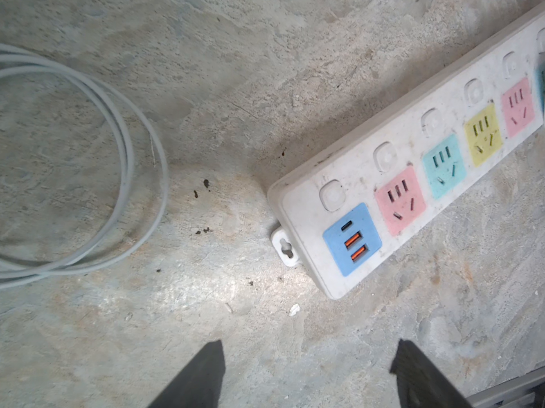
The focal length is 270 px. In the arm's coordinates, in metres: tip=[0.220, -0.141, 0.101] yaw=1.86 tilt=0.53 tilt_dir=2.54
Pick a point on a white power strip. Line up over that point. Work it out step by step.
White power strip: at (368, 191)
Where the gripper would land: (254, 257)
Gap right in the image ≈ 0.063 m
Gap up in the image ≈ 0.041 m
Image right, in the arm's axes = (cos(yaw), sin(yaw)) = (cos(1.86), sin(1.86)) = (-0.285, 0.958)
Image up, in the arm's axes = (-sin(yaw), cos(yaw)) = (-0.958, -0.285)
Move = gap right × image right + gap up × image up = 0.063 × (-0.285, 0.958) + 0.041 × (-0.958, -0.285) = (-0.057, 0.049) m
New position = tip + move = (0.220, -0.141) + (-0.057, 0.049) = (0.163, -0.092) m
Distance to move = √((-0.057)² + 0.049²) = 0.075 m
Lined up before moving (within 0.02 m)? 0.075 ≥ 0.02, so no
